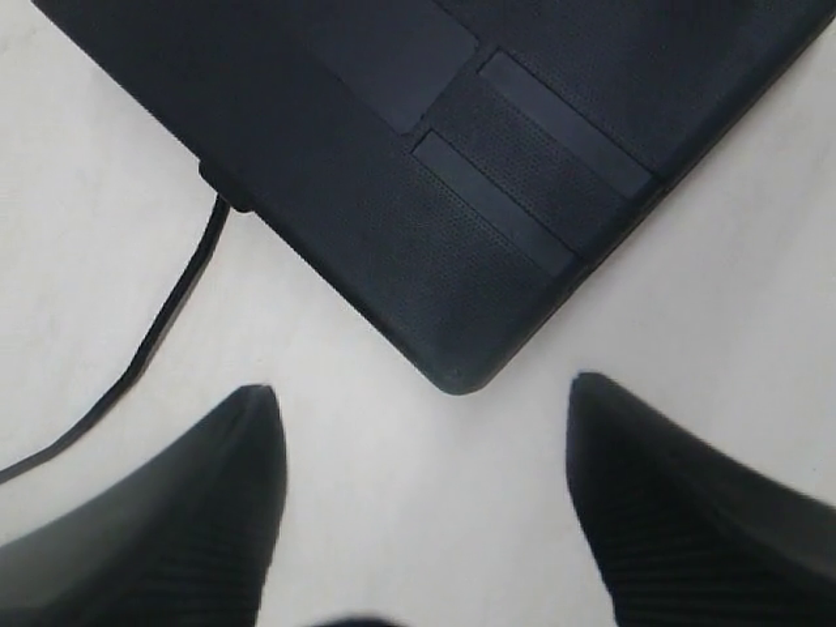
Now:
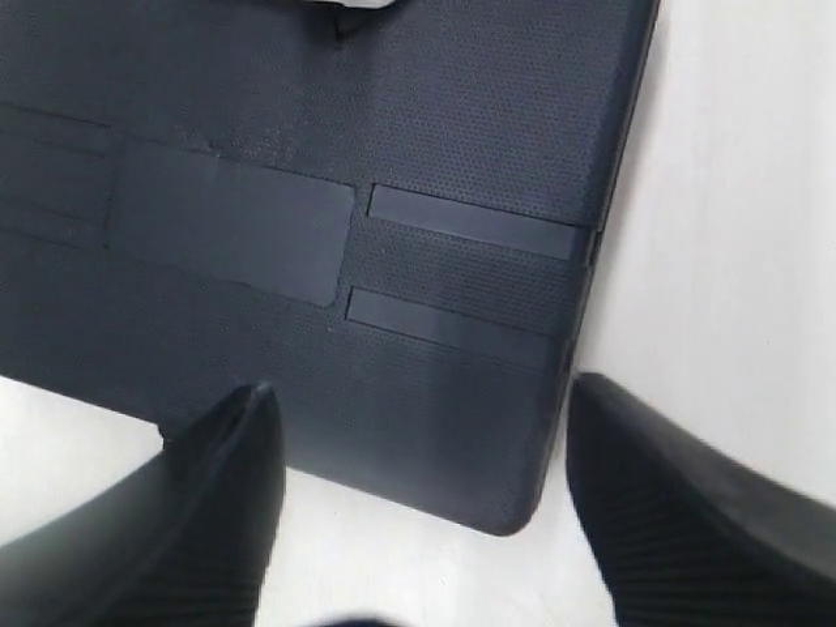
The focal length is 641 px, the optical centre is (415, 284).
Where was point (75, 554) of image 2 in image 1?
on the gripper
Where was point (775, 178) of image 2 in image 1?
out of view
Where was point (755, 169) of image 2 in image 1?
out of view
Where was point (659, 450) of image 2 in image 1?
on the gripper
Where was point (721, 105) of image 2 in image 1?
out of view
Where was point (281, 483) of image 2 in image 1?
on the gripper
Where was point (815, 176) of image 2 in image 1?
out of view
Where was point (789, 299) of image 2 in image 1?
out of view
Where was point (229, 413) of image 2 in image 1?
on the gripper
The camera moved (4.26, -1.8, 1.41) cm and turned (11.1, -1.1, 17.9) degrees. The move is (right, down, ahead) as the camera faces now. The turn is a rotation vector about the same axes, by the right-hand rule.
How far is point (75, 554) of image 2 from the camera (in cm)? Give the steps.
Match in image 1: it moves with the camera, so can't triangulate
Depth ≈ 6.5 cm
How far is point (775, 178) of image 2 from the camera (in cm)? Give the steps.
Match in image 1: out of view, so can't triangulate
Depth ≈ 25.5 cm
